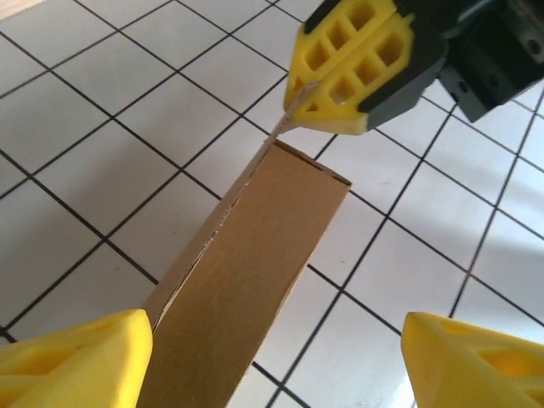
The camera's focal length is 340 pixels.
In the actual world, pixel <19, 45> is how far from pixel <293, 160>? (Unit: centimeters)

roughly 40.2cm

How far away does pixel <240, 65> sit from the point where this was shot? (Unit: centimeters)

42.9cm, roughly.

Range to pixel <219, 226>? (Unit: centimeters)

Depth: 16.1cm.

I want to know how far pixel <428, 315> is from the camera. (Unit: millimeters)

I'd estimate 85mm.

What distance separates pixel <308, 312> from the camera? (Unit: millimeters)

Estimated at 304mm.

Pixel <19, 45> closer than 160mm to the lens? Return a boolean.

false

